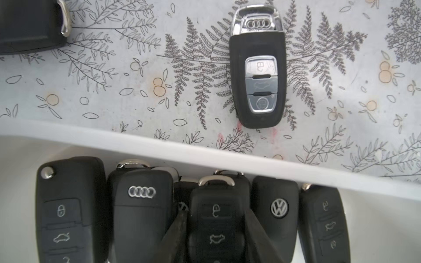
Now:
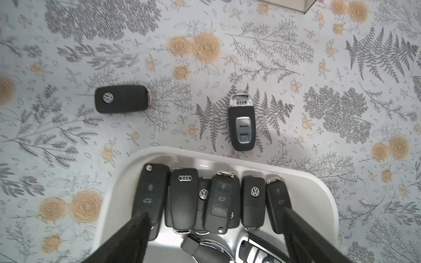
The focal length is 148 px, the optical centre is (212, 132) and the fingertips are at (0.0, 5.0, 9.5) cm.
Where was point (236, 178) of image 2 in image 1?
[243, 181]
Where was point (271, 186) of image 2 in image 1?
[311, 196]
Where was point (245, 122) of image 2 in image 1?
[265, 69]
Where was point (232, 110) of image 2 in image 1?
[238, 42]
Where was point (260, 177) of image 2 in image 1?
[289, 180]
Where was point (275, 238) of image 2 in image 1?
out of view
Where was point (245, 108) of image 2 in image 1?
[266, 37]
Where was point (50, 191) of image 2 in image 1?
out of view
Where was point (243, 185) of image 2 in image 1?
[256, 191]
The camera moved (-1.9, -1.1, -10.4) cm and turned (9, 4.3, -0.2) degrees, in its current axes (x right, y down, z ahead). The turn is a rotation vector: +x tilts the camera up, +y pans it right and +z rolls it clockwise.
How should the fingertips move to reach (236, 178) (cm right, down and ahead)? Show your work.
Match in image 1: (243, 181)
Lens distortion: small
With the camera's turn undone = (243, 181) rotated by (-9, -4.3, 0.2) degrees = (233, 208)
Parallax in y = 208 − 178 = 30 px
Pixels from centre = 208 − 132 = 76 px
Depth = (focal length × move down − pixels from centre × move ahead) / parallax = (148 × (-1.1) − 76 × (-10.4)) / 30 = (-162.8 − (-790.4)) / 30 = 627.6 / 30 = 20.9 cm
Right of the camera ≈ 3.3 cm
Down from the camera ≈ 6.1 cm
Offset = (right, down, depth) − fingertips = (3.3, 6.1, 20.9) − (0.0, 5.0, 9.5) = (3.3, 1.1, 11.4) cm
Would the fingertips close on that exact spot? no
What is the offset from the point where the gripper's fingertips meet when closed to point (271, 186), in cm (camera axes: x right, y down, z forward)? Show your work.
Match in image 1: (311, 196)
Lens distortion: small
With the camera's turn undone = (311, 196) rotated by (-9, -4.3, 0.2) degrees = (303, 222)
Parallax in y = 222 − 186 = 36 px
Pixels from centre = 222 − 132 = 90 px
Depth = (focal length × move down − pixels from centre × move ahead) / parallax = (148 × (-1.1) − 90 × (-10.4)) / 36 = (-162.8 − (-936)) / 36 = 773.2 / 36 = 21.5 cm
Right of the camera ≈ 8.5 cm
Down from the camera ≈ 7.4 cm
Offset = (right, down, depth) − fingertips = (8.5, 7.4, 21.5) − (0.0, 5.0, 9.5) = (8.5, 2.4, 12.0) cm
Would the fingertips close on that exact spot? no
